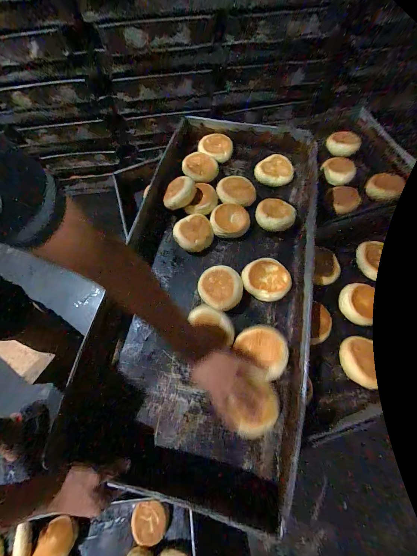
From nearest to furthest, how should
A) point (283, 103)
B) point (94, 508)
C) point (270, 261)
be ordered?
1. point (94, 508)
2. point (270, 261)
3. point (283, 103)

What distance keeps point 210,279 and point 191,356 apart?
155mm

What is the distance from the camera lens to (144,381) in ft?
1.452

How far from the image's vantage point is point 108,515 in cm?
61.5

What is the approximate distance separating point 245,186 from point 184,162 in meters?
0.184

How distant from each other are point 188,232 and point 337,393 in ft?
1.538

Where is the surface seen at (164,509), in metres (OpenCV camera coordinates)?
(-0.115, 0.599, 0.616)

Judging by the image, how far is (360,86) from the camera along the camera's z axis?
0.550 metres

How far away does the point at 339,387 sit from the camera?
0.498m

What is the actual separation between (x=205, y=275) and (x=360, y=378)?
36.3 cm

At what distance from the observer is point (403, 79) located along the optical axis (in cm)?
57.2

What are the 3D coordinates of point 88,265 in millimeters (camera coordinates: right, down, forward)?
(-266, -27, 527)

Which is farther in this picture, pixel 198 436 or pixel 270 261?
pixel 270 261

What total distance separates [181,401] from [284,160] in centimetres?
60.4

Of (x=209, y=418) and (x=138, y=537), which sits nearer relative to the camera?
(x=209, y=418)

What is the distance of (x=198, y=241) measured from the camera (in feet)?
1.737

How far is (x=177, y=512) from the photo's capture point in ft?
2.018

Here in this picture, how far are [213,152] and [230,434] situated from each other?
0.665 metres

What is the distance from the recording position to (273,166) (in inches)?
24.18

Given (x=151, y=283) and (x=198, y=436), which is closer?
(x=198, y=436)

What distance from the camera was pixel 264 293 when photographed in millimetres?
472

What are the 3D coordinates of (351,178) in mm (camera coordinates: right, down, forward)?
(403, -282, 671)

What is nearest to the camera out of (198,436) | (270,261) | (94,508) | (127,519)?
(94,508)
